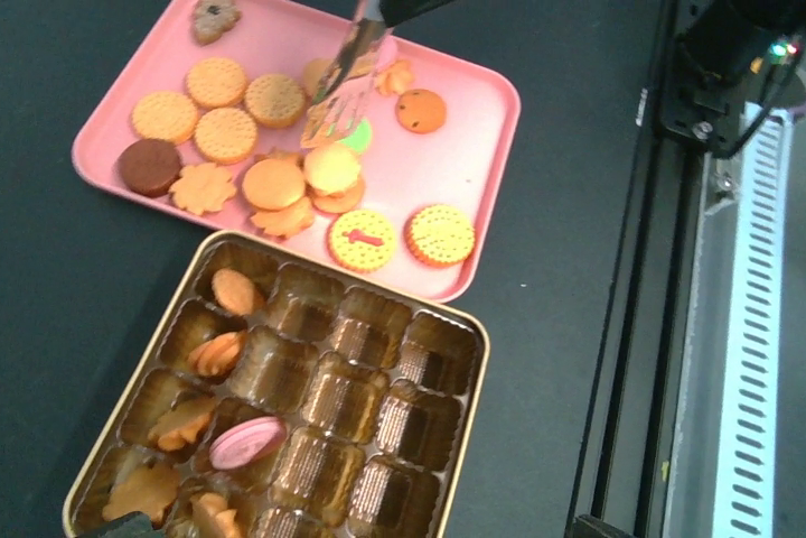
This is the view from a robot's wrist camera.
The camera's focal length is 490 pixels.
Query: Suppose the image is cut down the middle and the two halves trade places. Would the pale pink cookie then sit in the right-hand half?
Result: yes
Query: To centre the pale pink cookie in a zoomed-in view, which direction should the image itself be dragged, left or right?
Result: right
